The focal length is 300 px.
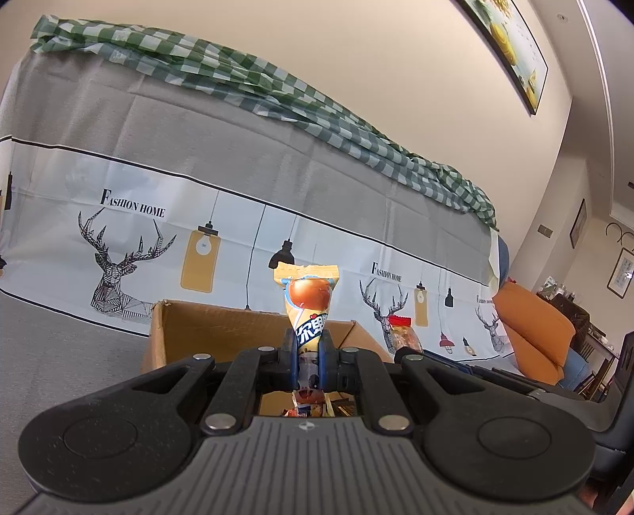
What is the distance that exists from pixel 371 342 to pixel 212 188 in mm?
387

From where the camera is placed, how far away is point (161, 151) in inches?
17.91

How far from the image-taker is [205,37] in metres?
0.51

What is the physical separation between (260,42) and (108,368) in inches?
29.50

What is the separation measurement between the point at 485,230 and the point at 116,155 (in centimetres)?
129.8

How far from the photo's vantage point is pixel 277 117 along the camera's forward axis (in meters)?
0.54

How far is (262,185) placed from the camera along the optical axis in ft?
1.85

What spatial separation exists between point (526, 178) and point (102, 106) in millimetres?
1943

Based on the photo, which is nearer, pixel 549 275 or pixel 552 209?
pixel 552 209

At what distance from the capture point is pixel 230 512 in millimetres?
34

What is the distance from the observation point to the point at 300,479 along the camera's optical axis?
0.04 meters

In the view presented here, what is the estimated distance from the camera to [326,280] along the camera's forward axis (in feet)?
0.48

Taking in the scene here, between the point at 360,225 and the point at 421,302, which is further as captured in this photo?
the point at 421,302

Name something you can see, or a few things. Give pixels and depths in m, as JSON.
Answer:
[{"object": "orange cushion", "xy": [531, 329], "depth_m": 1.006}, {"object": "tall yellow snack packet", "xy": [307, 301], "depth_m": 0.141}, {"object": "open cardboard box", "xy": [190, 329], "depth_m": 0.297}]

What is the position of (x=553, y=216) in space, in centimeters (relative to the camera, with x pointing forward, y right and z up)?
(225.2, 254.4, 49.9)

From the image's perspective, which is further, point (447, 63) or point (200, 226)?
point (447, 63)

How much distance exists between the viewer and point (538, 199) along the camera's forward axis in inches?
61.44

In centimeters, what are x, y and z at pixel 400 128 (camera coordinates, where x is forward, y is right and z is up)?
(84.3, 29.2, 43.7)
